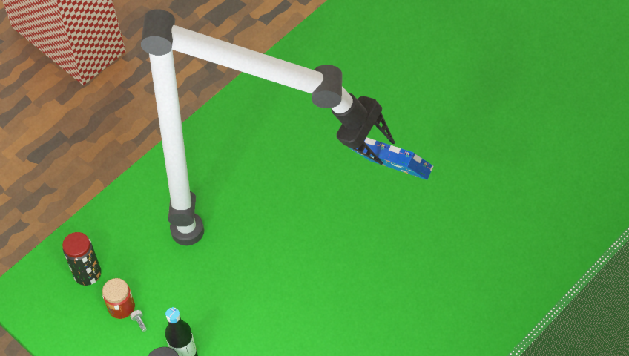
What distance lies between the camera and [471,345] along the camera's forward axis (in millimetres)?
3182

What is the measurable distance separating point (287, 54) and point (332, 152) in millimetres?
345

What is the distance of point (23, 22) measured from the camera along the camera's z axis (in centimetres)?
458.1

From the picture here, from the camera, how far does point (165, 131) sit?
2972mm

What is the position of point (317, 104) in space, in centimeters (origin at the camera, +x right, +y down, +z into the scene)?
(0.5, -15.5, 284.5)

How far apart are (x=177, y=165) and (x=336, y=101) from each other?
45.8 centimetres

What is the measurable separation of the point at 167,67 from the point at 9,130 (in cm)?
184.7

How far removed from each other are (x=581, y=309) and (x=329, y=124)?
0.910m

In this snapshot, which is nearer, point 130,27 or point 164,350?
point 164,350

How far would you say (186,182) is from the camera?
3.164m

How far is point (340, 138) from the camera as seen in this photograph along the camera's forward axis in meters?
2.936

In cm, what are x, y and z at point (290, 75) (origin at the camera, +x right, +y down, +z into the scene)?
(-5.0, -21.2, 279.2)

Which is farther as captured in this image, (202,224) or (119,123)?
(119,123)

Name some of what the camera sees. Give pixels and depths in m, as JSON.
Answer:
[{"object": "jar", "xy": [81, 258], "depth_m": 3.202}, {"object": "bottle", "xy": [179, 334], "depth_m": 3.051}]

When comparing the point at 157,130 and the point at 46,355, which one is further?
the point at 157,130

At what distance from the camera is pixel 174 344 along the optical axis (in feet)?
10.074

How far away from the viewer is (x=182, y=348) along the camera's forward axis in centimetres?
309.1

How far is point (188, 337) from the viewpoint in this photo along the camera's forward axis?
3.071 meters
